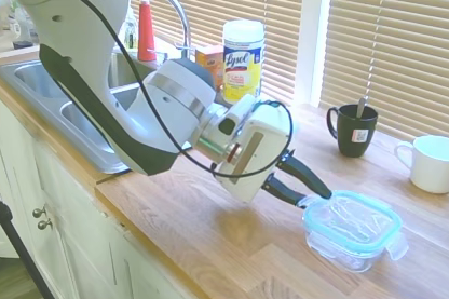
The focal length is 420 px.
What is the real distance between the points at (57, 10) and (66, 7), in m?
0.009
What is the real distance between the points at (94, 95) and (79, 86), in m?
0.022
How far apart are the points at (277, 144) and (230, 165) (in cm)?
11.4
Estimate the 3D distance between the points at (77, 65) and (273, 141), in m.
0.308
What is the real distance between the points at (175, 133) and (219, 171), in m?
0.176
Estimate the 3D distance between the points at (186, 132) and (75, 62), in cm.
19.8
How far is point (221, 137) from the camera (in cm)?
66.1
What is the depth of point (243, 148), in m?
0.684
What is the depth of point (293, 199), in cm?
70.9
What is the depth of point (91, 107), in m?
0.492
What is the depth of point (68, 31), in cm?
42.5
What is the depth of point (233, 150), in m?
0.680
